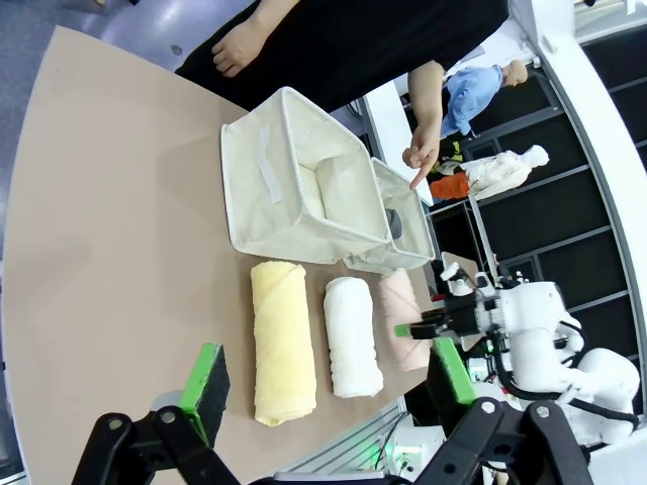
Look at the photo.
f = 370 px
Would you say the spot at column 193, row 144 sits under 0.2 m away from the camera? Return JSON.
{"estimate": false}
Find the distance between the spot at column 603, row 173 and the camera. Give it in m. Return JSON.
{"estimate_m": 3.01}
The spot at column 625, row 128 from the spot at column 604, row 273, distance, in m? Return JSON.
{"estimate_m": 1.63}
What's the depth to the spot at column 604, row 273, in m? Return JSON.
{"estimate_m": 3.19}
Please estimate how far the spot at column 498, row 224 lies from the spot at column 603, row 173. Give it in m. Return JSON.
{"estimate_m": 1.40}
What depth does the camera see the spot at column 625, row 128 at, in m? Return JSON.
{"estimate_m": 2.86}
